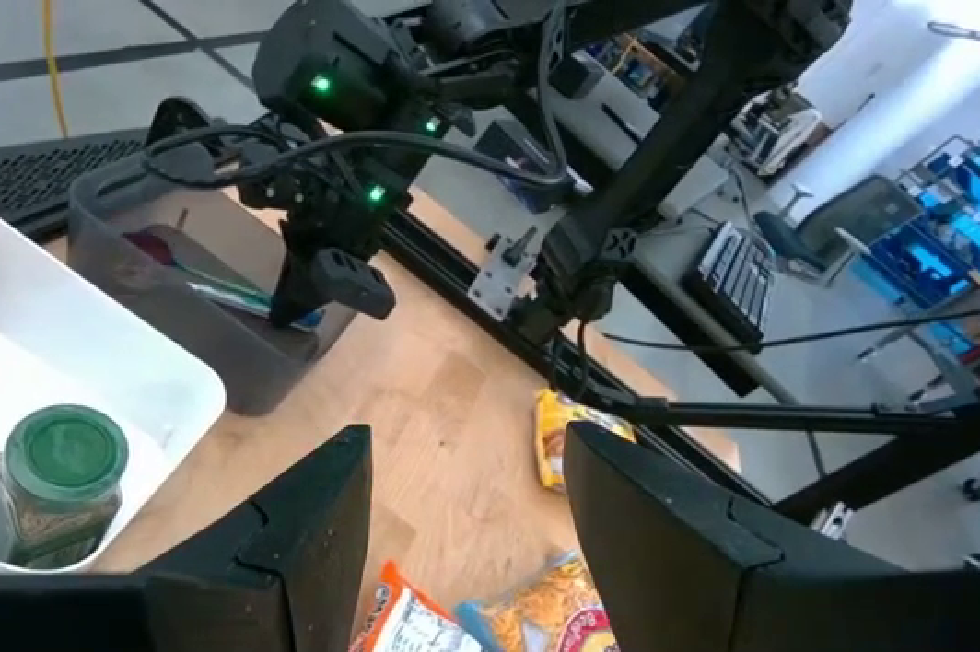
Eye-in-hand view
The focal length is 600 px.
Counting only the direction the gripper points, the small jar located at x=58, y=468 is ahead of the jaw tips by 10 centimeters.
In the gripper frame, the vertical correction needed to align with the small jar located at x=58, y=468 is 7 centimeters down.
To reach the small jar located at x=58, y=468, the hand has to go left.
